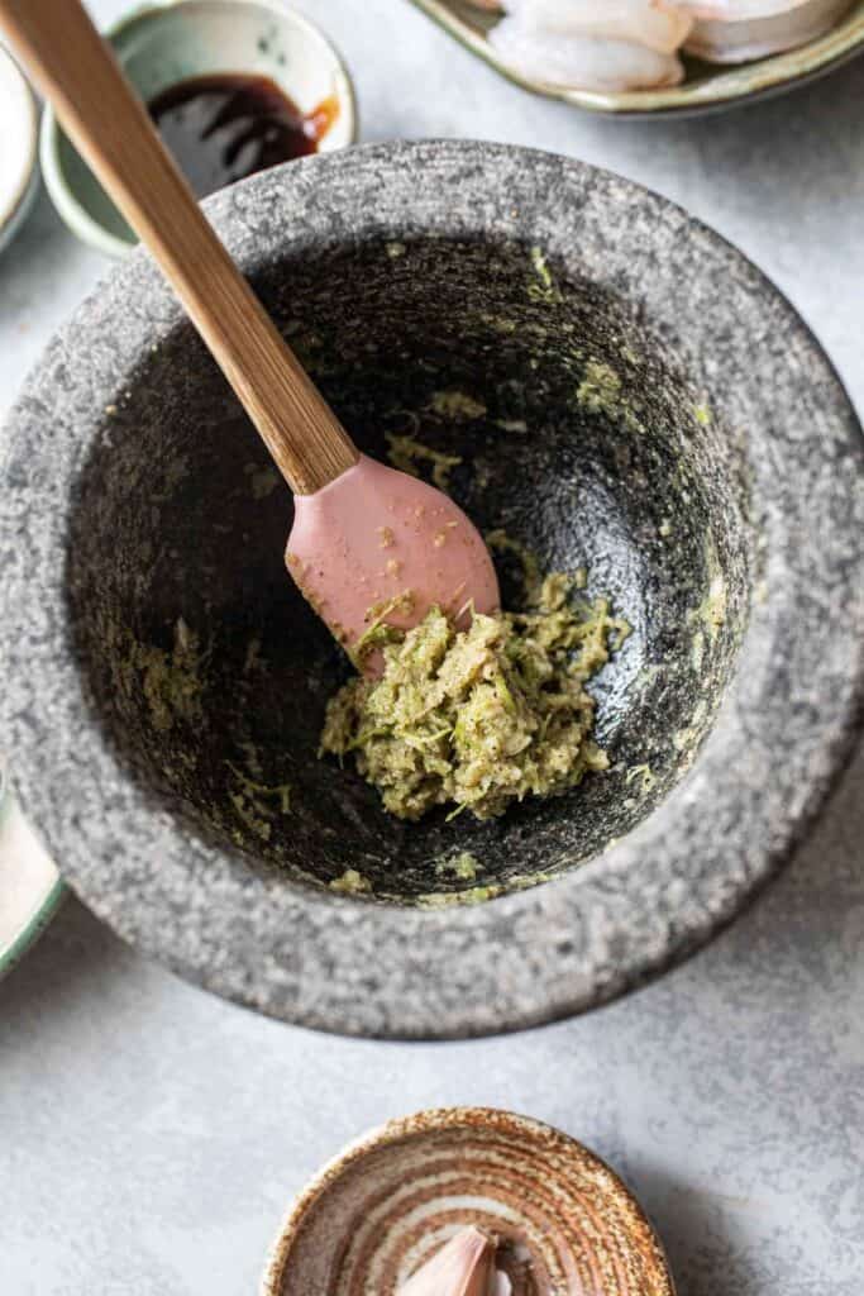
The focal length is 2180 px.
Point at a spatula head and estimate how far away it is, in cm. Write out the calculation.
Pixel: (386, 553)
Edges: (292, 533), (495, 580)
Span in the image = sqrt((495 - 292)^2 + (580 - 533)^2) = 208 px
Actual span ≈ 4.3 cm
Distance = focal length * actual span / span in the image = 2180 * 4.3 / 208 = 45.1 cm
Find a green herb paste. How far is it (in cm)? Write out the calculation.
Pixel: (480, 706)
Edges: (321, 751), (628, 632)
Span in the image = sqrt((628 - 321)^2 + (751 - 632)^2) = 329 px
Actual span ≈ 6.9 cm
Distance = focal length * actual span / span in the image = 2180 * 6.9 / 329 = 45.7 cm
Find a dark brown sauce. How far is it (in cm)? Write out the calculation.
Pixel: (234, 127)
Edges: (158, 128), (332, 123)
Span in the image = sqrt((332 - 158)^2 + (128 - 123)^2) = 174 px
Actual span ≈ 4.4 cm
Distance = focal length * actual span / span in the image = 2180 * 4.4 / 174 = 55.1 cm
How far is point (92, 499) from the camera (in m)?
0.423
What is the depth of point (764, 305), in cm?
41.1
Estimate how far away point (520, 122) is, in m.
0.552
